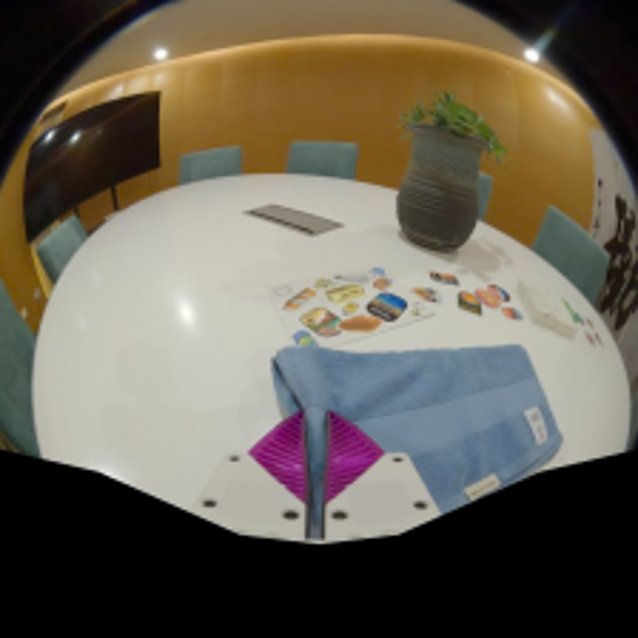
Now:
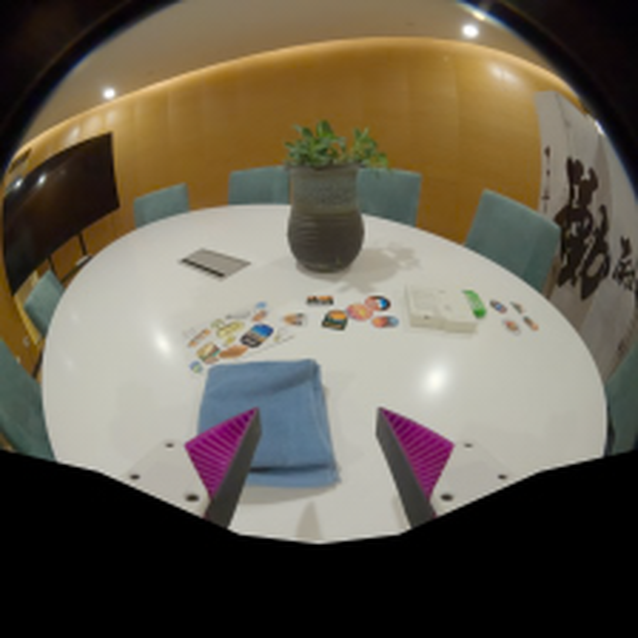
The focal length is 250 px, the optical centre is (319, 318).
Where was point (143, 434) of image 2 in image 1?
[213, 445]
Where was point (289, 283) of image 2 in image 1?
[400, 253]
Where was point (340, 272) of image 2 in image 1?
[451, 253]
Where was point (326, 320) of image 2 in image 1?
[460, 301]
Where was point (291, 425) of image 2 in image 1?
[482, 428]
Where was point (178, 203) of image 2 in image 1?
[230, 165]
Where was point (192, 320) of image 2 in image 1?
[283, 275]
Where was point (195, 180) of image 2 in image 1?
[244, 150]
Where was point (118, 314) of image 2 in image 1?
[162, 260]
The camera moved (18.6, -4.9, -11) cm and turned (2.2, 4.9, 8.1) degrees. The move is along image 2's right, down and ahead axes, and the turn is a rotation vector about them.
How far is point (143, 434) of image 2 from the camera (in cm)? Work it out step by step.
Same point in image 1: (213, 445)
Lens distortion: too large to triangulate
Depth ~ 28.8 cm
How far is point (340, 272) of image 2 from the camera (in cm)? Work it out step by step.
Same point in image 1: (451, 253)
Lens distortion: too large to triangulate
Depth ~ 65.9 cm
